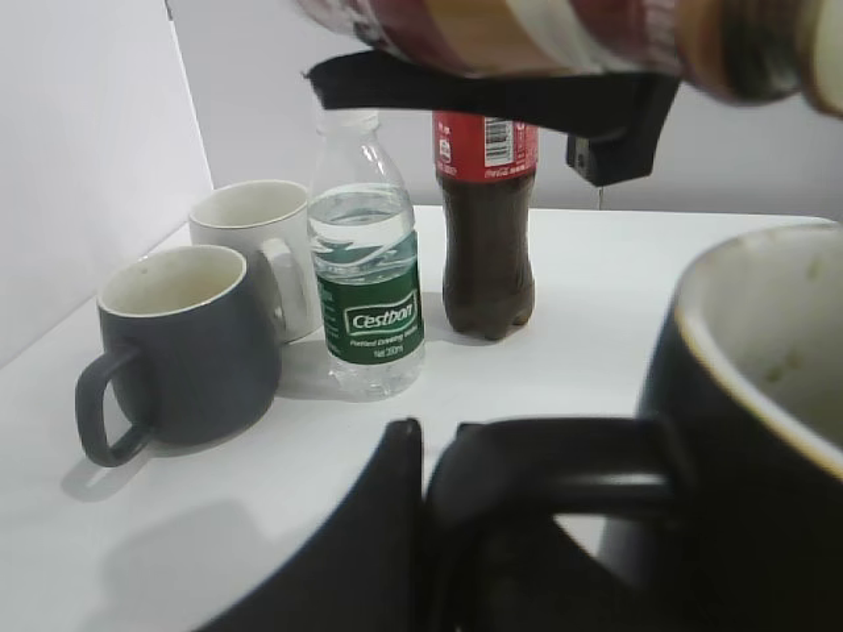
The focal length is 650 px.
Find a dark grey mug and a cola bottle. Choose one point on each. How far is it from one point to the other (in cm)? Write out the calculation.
Dark grey mug: pixel (178, 348), depth ≈ 32.7 cm
Cola bottle: pixel (486, 224), depth ≈ 39.3 cm
Offset in the image plane ≈ 17.6 cm
Depth offset = 39.3 - 32.7 = 6.6 cm
Distance = √(offset in the image plane² + depth offset²) = √(17.6² + 6.6²) = 18.8 cm
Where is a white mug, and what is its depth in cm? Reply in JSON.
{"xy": [257, 242], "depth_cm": 40.6}
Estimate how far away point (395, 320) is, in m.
0.361
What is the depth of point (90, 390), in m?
0.307
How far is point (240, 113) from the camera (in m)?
0.654
